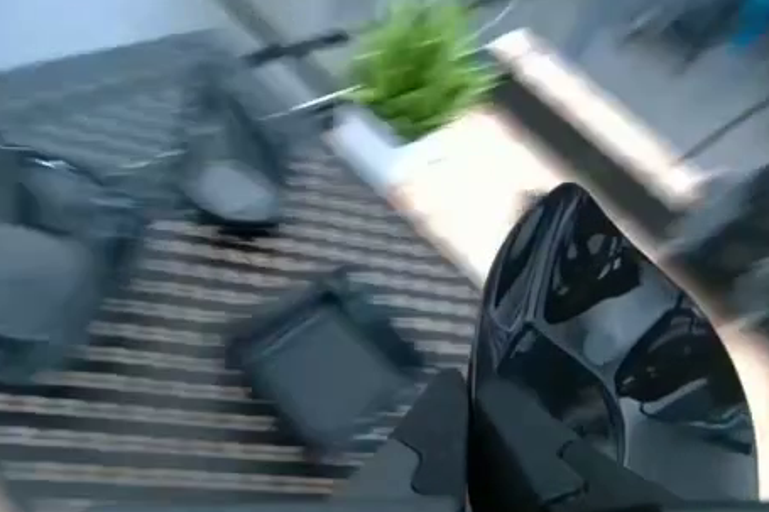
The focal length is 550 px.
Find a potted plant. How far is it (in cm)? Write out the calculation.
Position in the image: (419, 76)
Edges: (364, 40), (444, 124)
Span in pixels = √((444 - 364)² + (124 - 40)²) = 116 px
Actual span ≈ 8.6 cm
Depth = focal length × actual span / span in pixels = 550 × 8.6 / 116 = 40.8 cm
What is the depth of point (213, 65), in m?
0.315
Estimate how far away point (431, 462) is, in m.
0.067
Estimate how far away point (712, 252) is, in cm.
57.3
